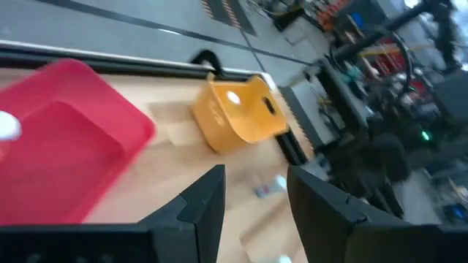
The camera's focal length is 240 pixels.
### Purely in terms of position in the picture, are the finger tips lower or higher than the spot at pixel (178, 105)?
The finger tips are lower in the picture.

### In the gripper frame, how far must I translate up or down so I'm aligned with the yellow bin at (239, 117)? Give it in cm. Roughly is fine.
The gripper's vertical error to the yellow bin at (239, 117), expressed in its own frame, is 10 centimeters down.

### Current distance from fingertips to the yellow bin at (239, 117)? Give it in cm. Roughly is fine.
The fingertips are 45 centimeters from the yellow bin at (239, 117).

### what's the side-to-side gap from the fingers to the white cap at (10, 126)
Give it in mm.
197 millimeters to the left or so.

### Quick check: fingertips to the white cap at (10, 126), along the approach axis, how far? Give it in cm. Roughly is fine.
9 centimeters more.

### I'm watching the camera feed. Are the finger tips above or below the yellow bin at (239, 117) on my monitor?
In the photo, the finger tips are below the yellow bin at (239, 117).

